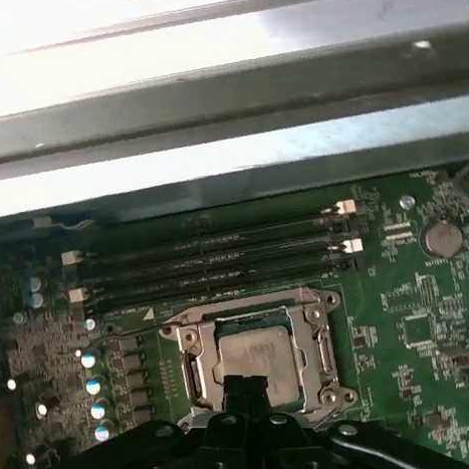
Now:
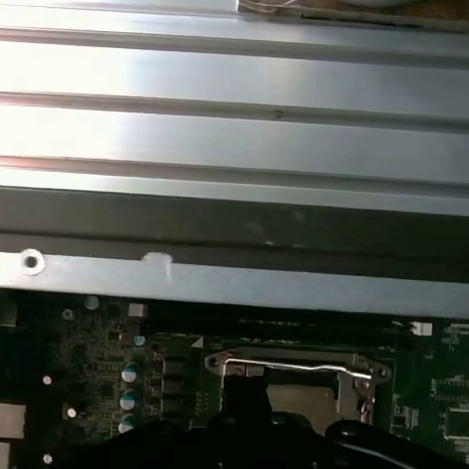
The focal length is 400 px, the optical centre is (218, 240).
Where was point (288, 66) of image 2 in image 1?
[176, 35]
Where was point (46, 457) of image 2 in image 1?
[29, 458]
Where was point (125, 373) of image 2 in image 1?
[83, 359]
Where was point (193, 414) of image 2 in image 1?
[160, 384]
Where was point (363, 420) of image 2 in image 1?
[322, 348]
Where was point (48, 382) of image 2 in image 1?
[13, 386]
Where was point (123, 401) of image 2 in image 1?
[88, 386]
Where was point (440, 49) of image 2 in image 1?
out of view
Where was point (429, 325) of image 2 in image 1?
[358, 241]
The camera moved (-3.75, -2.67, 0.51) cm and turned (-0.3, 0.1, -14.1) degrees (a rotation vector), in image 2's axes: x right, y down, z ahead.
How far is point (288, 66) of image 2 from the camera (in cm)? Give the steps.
In image 1: (176, 35)
Lens distortion: small
Corrected for the turn = (176, 35) rotated by (0.3, -0.1, 14.1) degrees = (227, 28)
Parallax in x = 227 - 288 = -61 px
Pixels from centre = 227 - 218 = 9 px
Depth = (focal length × move right - pixels from centre × move ahead) / parallax = (400 × (-3.75) - 9 × 0.51) / (-61) = (-1500 - 4.59) / (-61) = -1504.59 / (-61) = 24.7 cm
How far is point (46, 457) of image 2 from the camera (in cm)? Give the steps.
In image 1: (29, 458)
Lens distortion: small
Corrected for the turn = (29, 458) rotated by (0.3, -0.1, 14.1) degrees = (-18, 403)
Parallax in x = -18 - 46 = -64 px
Pixels from centre = -18 - 218 = -236 px
Depth = (focal length × move right - pixels from centre × move ahead) / parallax = (400 × (-3.75) - (-236) × 0.51) / (-64) = (-1500 - (-120.36)) / (-64) = -1379.64 / (-64) = 21.6 cm
